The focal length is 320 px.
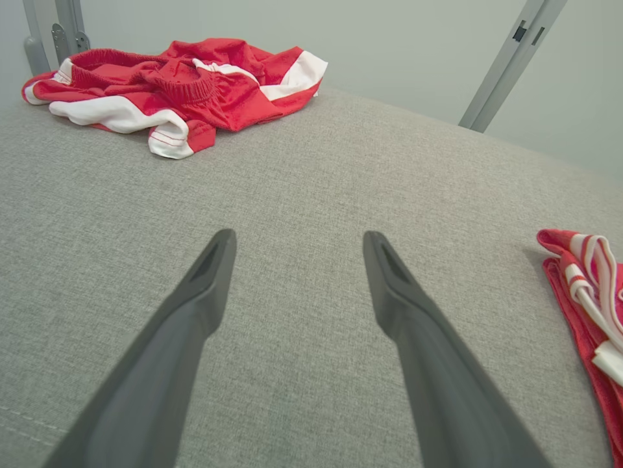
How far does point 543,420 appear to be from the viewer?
184 millimetres

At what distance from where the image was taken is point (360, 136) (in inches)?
13.40

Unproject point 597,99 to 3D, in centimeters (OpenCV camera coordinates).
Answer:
(63.6, -29.8, 70.9)

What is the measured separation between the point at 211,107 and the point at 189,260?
0.147 metres

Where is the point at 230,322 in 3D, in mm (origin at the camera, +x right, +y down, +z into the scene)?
(-46, 49, 176)

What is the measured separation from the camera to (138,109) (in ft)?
0.809

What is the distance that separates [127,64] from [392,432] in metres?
0.410

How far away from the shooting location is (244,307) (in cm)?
18.3

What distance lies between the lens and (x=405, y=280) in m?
0.085

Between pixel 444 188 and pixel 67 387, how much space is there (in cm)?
31.1

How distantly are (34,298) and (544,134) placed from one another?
0.978 metres

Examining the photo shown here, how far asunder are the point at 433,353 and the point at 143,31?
92.7 centimetres

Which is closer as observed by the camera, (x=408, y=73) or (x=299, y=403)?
(x=299, y=403)

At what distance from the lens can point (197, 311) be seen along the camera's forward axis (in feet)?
0.247

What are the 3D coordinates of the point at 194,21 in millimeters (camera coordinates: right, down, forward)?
(-269, -492, 687)

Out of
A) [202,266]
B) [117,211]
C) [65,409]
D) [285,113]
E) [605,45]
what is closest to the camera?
[202,266]

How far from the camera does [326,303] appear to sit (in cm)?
19.6

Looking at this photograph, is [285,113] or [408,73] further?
[408,73]

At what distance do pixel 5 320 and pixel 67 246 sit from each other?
0.049 meters

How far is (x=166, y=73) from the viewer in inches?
11.46

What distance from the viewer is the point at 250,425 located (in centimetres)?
15.3

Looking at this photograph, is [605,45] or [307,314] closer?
[307,314]

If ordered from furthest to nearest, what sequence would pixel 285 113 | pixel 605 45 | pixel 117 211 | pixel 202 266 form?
pixel 605 45 > pixel 285 113 > pixel 117 211 > pixel 202 266
